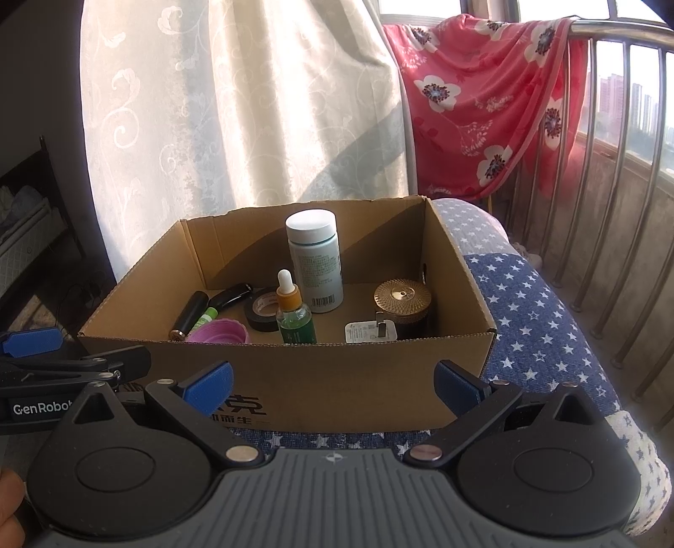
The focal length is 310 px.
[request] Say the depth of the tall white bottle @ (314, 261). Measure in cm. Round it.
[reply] roughly 32 cm
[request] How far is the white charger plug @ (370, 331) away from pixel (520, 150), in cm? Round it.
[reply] roughly 109 cm
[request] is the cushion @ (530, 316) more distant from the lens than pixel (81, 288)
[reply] no
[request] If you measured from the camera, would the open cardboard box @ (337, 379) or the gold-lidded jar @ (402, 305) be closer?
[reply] the open cardboard box
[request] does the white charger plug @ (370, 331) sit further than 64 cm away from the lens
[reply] no
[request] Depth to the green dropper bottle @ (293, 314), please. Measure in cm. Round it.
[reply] roughly 27 cm
